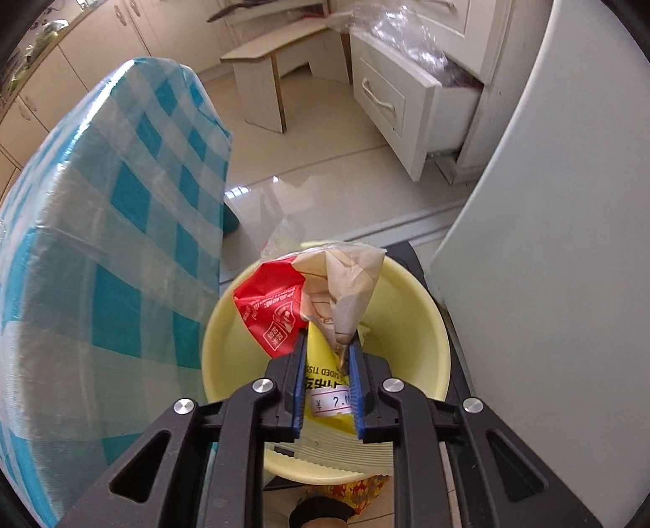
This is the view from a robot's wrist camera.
<question>At what distance from the camera does point <409, 74> appear?</question>
<answer>300 mm from the camera.</answer>
<question>Point <447, 193> or point <189, 357>: which one is nearer the camera?</question>
<answer>Point <189, 357> is closer to the camera.</answer>
<question>Work out how far point <479, 326> is from the camera's viewpoint.</question>
<answer>276 mm.</answer>
<question>What's the depth to point <492, 459>?</question>
<answer>40 mm.</answer>
<question>I'd like the distance from the camera to point <454, 82>.</question>
<answer>I'd say 285 mm.</answer>
<question>What's the camera's distance to point <409, 292>?</question>
<answer>It's roughly 220 mm from the lens.</answer>
<question>Point <454, 82> from point <189, 357>, distance?</question>
<answer>Just about 506 mm.</answer>
<question>Point <409, 292> is how far from point <479, 326>?</question>
<answer>roughly 143 mm</answer>
